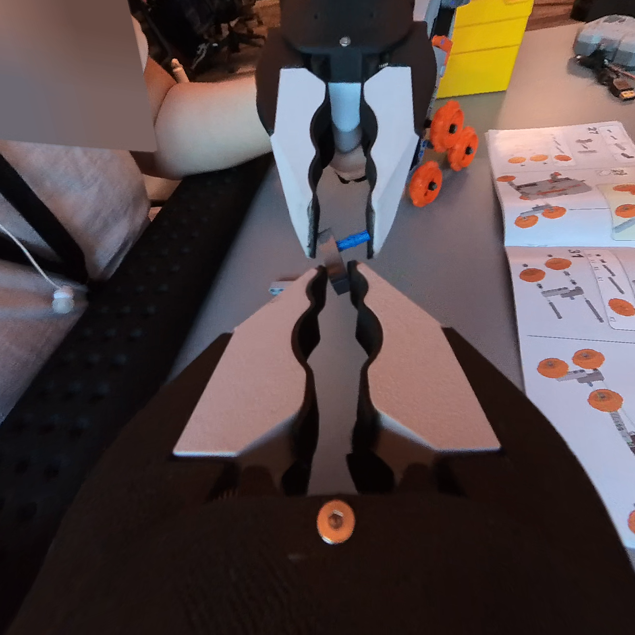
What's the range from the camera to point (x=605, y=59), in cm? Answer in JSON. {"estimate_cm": 34.8}
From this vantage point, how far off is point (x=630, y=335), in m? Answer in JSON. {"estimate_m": 0.181}
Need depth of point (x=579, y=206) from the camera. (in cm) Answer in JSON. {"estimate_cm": 22.8}
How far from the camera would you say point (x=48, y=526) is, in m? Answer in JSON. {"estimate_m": 0.188}
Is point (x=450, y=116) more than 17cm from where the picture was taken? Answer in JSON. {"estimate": true}
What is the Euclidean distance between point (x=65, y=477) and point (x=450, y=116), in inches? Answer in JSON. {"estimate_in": 14.0}
